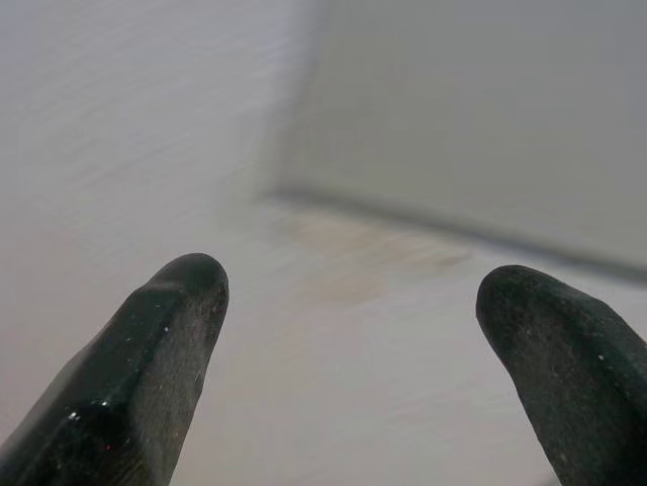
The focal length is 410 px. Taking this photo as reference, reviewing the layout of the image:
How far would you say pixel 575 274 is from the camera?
20.4 centimetres

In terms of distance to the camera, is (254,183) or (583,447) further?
(254,183)

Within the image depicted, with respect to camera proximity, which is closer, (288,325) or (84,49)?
(84,49)

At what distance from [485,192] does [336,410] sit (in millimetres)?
151

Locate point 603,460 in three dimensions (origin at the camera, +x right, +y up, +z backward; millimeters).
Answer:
(41, -33, -62)

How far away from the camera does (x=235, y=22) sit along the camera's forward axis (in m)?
0.145

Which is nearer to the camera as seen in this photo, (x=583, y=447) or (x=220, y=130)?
(x=583, y=447)

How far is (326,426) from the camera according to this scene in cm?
24.8

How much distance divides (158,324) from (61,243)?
5.82 inches

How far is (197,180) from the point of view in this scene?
0.563ft

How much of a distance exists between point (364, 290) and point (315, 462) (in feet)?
0.443

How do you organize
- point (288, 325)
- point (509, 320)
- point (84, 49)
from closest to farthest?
1. point (509, 320)
2. point (84, 49)
3. point (288, 325)

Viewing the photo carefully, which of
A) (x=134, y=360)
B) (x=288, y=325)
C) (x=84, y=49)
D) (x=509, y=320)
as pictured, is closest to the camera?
(x=134, y=360)

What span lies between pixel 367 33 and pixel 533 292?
11.0 cm

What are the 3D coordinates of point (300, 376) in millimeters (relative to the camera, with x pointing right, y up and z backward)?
(-15, -75, -228)

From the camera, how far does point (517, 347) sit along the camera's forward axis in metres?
0.086

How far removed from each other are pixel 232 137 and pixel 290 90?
30mm

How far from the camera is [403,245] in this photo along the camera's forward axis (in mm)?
192

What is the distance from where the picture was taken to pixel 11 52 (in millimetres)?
146

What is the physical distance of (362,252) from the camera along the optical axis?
193 mm

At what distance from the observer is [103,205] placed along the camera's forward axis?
17.5 centimetres

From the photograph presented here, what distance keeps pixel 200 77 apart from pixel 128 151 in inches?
1.69

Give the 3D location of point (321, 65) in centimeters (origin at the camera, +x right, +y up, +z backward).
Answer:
(-0.2, 6.5, -15.1)
